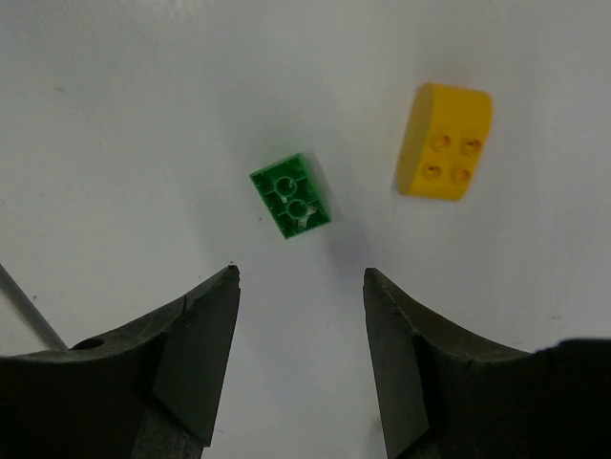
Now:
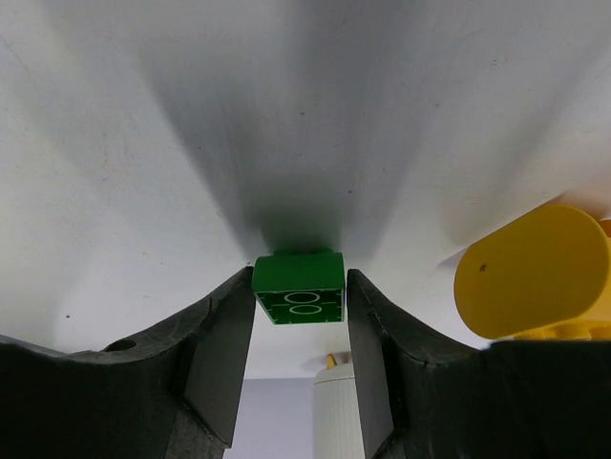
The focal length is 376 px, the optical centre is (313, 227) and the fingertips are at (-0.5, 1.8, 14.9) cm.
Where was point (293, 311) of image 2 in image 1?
[289, 213]
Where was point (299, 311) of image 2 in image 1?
[294, 214]
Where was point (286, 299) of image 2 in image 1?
[276, 190]
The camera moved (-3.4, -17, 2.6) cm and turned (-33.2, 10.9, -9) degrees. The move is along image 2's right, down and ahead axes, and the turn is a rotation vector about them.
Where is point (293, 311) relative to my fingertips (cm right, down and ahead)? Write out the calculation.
In image 1: (289, 213)
Lens distortion: small
With the camera's turn undone = (289, 213) rotated by (33.2, -10.9, 9) degrees = (223, -57)
Disparity in y = -57 - 311 = -368 px
Pixels from centre = -57 - 227 = -284 px
Depth = (focal length * move down - pixels from centre * move ahead) / disparity = (376 * (-17) - (-284) * 2.6) / (-368) = (-6392 - (-738.4)) / (-368) = -5653.6 / (-368) = 15.4 cm
Right of the camera = (x - centre x) * depth / focal length = (293 - 313) * 15.4 / 376 = -0.8 cm
Down from the camera = (y - centre y) * depth / focal length = (311 - 227) * 15.4 / 376 = 3.4 cm
Offset = (right, down, depth) - fingertips = (-0.8, 3.4, 15.4) - (-0.5, 1.8, 14.9) = (-0.3, 1.6, 0.5) cm
Is that point where the fingertips would close? maybe
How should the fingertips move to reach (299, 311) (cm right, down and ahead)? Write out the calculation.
In image 1: (294, 214)
Lens distortion: small
With the camera's turn undone = (294, 214) rotated by (33.2, -10.9, 9) degrees = (229, -53)
Disparity in y = -53 - 311 = -364 px
Pixels from centre = -53 - 227 = -280 px
Depth = (focal length * move down - pixels from centre * move ahead) / disparity = (376 * (-17) - (-280) * 2.6) / (-364) = (-6392 - (-728)) / (-364) = -5664 / (-364) = 15.6 cm
Right of the camera = (x - centre x) * depth / focal length = (299 - 313) * 15.6 / 376 = -0.6 cm
Down from the camera = (y - centre y) * depth / focal length = (311 - 227) * 15.6 / 376 = 3.5 cm
Offset = (right, down, depth) - fingertips = (-0.6, 3.5, 15.6) - (-0.5, 1.8, 14.9) = (-0.1, 1.7, 0.7) cm
Is that point where the fingertips would close? maybe
